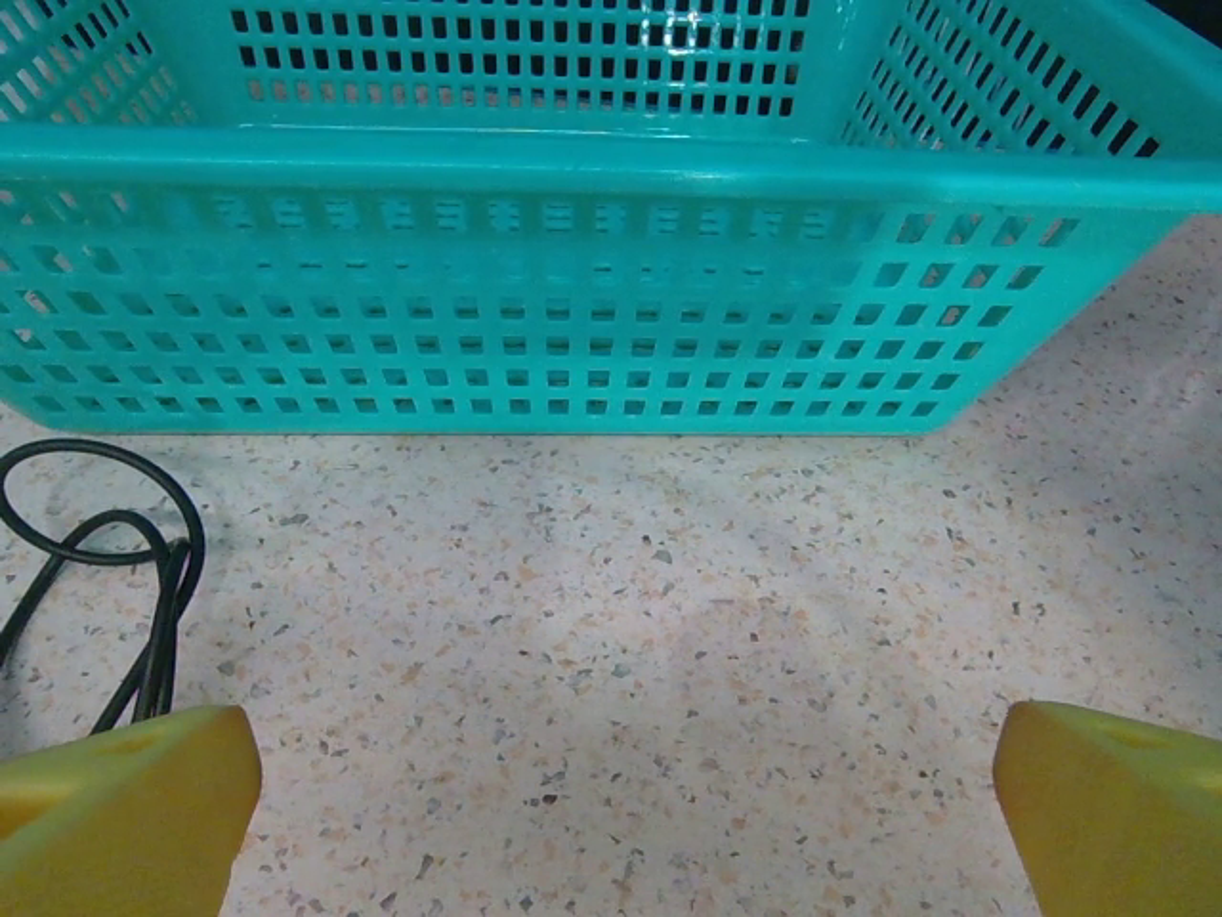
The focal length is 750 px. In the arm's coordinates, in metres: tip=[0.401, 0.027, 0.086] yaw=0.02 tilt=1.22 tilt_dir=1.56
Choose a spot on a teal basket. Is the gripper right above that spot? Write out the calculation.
Teal basket: at (291, 214)
Where the gripper would land: (598, 900)
Offset right in the image ≈ -0.067 m
Offset up in the image ≈ 0.100 m
Image right, in the arm's axes = (cos(yaw), sin(yaw)) = (cos(0.02), sin(0.02)) = (1.000, 0.020)
Image up, in the arm's axes = (-sin(yaw), cos(yaw)) = (-0.020, 1.000)
Move = offset right × image right + offset up × image up = -0.067 × (1.000, 0.020) + 0.100 × (-0.020, 1.000) = (-0.069, 0.099) m
Goal = tip + move = (0.401, 0.027) + (-0.069, 0.099) = (0.332, 0.126) m
Length of the move = √((-0.069)² + 0.099²) = 0.121 m
Lined up (within 0.02 m)? 0.121 ≥ 0.02, so no
